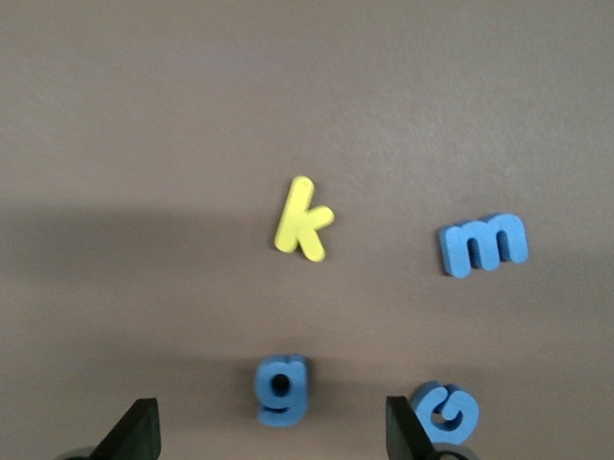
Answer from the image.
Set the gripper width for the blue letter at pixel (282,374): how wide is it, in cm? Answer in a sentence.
For the blue letter at pixel (282,374), the width is 2.4 centimetres.

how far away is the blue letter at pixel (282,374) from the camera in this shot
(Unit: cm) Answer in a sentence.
The range from the camera to the blue letter at pixel (282,374) is 19.7 centimetres.

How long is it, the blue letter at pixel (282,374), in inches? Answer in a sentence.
Measured end to end, the blue letter at pixel (282,374) is approximately 1.3 inches.

